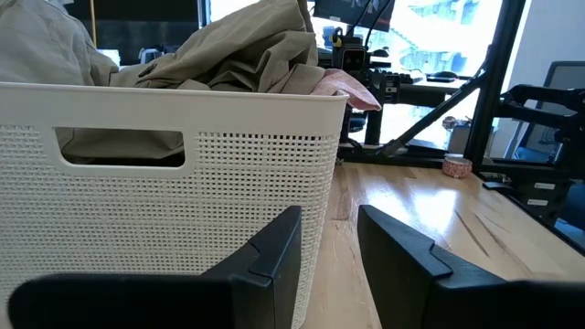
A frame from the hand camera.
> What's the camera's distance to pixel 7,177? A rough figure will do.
Its depth is about 19 cm.
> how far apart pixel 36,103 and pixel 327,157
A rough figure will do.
About 18 cm.
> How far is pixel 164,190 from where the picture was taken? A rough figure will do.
Roughly 20 cm from the viewpoint.
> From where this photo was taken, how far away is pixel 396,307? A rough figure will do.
7 cm or so.
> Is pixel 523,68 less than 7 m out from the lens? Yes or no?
Yes
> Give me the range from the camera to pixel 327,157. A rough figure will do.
Pixel 327,157 sits about 19 cm away.
